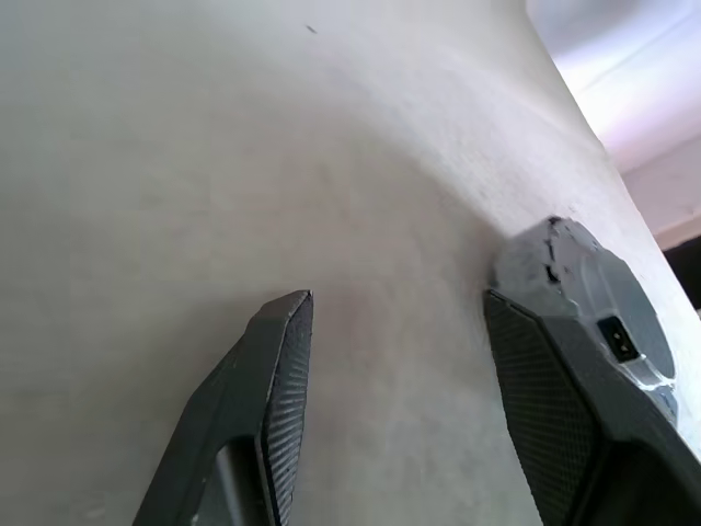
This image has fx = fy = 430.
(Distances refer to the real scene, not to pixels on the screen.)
point-to-point distance the spot at pixel [116, 450]–the spot at pixel [320, 63] ... 153 millimeters
the spot at pixel [502, 357] distance from viewpoint ... 94 millimeters
range the spot at pixel [125, 465] to the spot at pixel [309, 48] ... 158 millimeters
range the spot at pixel [502, 357] to the spot at pixel [398, 312] ... 42 millimeters
the spot at pixel [116, 450] camera range ... 72 millimeters
